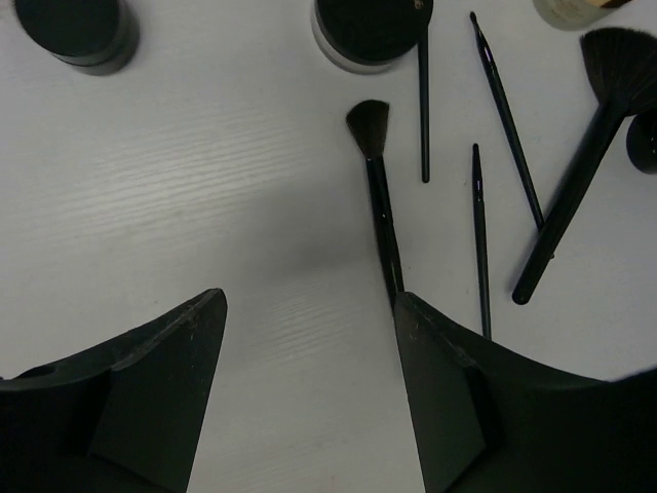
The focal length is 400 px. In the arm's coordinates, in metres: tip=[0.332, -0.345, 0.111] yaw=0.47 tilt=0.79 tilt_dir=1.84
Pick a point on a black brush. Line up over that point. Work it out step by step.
Black brush: at (619, 55)
Where the gripper would land: (285, 265)
Error right in the image ≈ 0.205 m
Error up in the image ≈ 0.127 m
Image right, in the arm's axes = (cos(yaw), sin(yaw)) = (cos(0.47), sin(0.47)) = (0.892, 0.453)
Image up, in the arm's axes = (-sin(yaw), cos(yaw)) = (-0.453, 0.892)
Move = error right × image right + error up × image up = 0.205 × (0.892, 0.453) + 0.127 × (-0.453, 0.892) = (0.125, 0.206) m
New position = tip + move = (0.332, -0.345) + (0.125, 0.206) = (0.457, -0.139) m
Distance to move = √(0.125² + 0.206²) = 0.241 m
Already lined up (within 0.02 m)? 0.241 ≥ 0.02, so no
